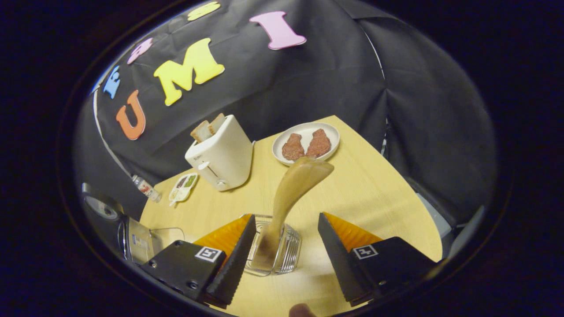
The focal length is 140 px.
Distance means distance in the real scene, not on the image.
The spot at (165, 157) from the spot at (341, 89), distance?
About 102.1 cm, straight-line.
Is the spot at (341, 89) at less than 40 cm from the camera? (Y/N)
N
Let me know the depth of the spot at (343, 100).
The camera is 56.8 cm from the spot at (343, 100).
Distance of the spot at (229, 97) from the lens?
51.6 cm, roughly.
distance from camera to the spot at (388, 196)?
The spot at (388, 196) sits about 20.2 cm away.
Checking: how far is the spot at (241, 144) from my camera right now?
The depth is 41.6 cm.
